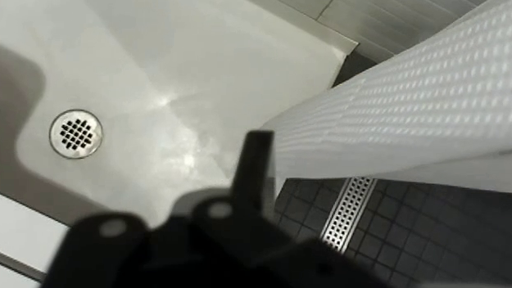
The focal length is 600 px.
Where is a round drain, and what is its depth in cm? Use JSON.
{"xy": [75, 133], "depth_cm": 151.2}
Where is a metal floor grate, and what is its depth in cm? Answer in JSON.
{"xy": [348, 213], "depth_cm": 153.1}
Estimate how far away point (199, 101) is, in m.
1.58
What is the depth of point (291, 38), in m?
1.63
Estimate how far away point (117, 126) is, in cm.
153.4
